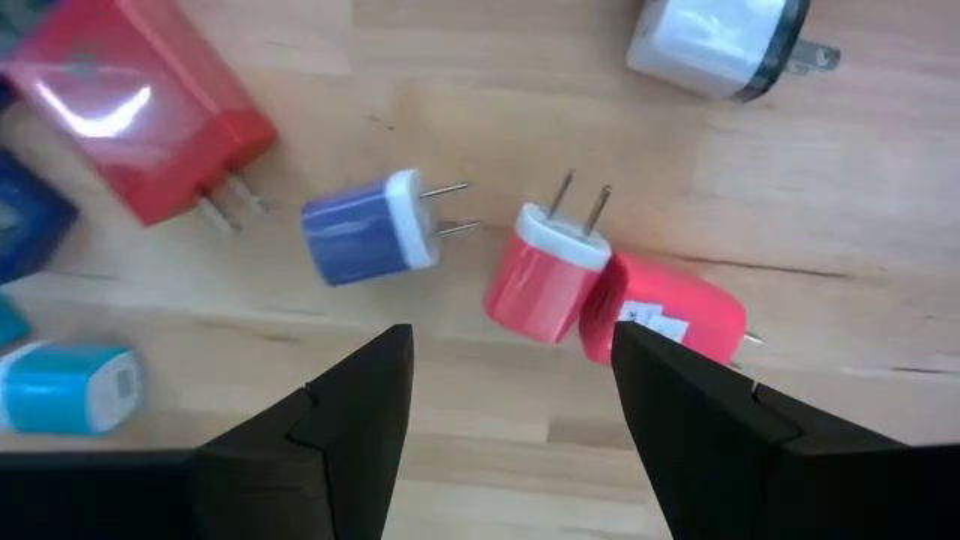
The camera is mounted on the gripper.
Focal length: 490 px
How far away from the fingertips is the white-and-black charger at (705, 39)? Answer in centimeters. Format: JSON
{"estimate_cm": 9.1}
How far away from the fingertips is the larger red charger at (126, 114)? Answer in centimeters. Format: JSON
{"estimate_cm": 12.8}
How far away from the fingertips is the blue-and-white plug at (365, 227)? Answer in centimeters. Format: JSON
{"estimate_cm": 6.2}
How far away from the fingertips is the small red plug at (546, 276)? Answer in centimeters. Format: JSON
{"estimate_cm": 4.3}
